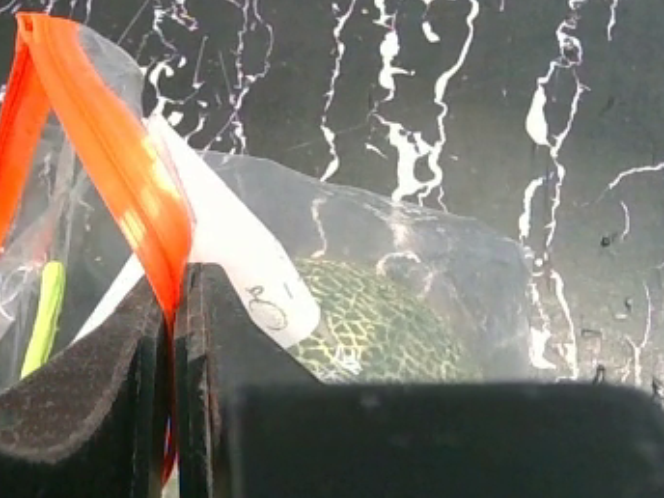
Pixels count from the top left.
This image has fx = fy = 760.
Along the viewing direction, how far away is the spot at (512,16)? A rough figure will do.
0.36m
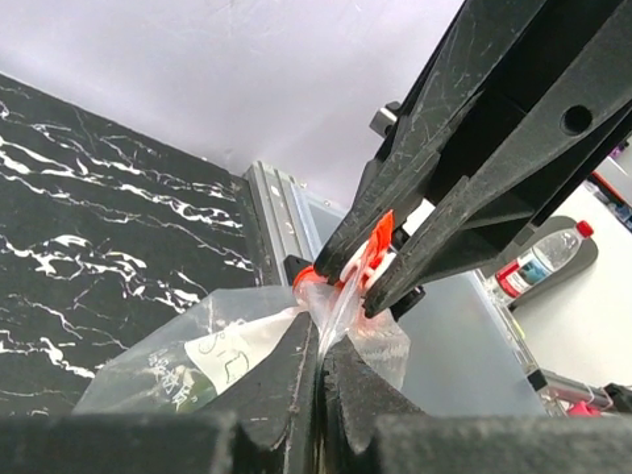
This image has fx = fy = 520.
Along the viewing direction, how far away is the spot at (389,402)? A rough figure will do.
0.08m
